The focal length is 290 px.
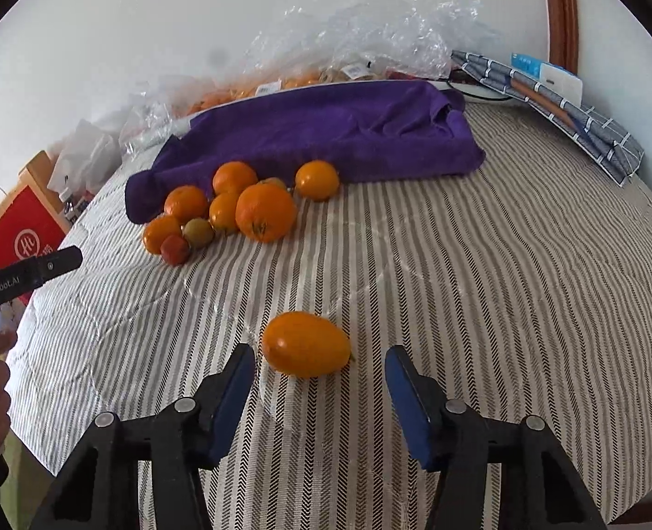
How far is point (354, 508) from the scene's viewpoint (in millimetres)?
90

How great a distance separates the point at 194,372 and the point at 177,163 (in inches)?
10.48

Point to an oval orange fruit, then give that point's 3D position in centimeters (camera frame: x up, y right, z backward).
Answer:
(306, 344), at (-3.5, -0.8, -12.1)

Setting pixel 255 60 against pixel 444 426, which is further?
pixel 255 60

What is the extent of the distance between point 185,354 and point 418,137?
0.23 m

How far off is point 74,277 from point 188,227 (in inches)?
7.74

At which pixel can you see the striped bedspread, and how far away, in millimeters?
(475,286), 152 millimeters

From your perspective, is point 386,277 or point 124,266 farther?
point 124,266

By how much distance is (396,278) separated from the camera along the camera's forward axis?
166mm

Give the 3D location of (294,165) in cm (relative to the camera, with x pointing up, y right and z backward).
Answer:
(8.5, -2.6, -23.0)

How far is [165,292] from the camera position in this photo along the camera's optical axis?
0.618ft

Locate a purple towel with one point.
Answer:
(322, 129)

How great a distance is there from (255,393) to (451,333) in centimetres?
10.7

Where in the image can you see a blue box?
[528, 64]

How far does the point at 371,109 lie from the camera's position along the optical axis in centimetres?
32.0

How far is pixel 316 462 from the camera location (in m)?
0.11

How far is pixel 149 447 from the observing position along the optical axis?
0.06 meters

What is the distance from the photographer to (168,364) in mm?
152

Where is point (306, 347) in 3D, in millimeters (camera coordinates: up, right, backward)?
(-36, -9, -121)

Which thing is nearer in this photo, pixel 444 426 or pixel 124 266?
pixel 444 426

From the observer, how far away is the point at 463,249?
0.17 meters
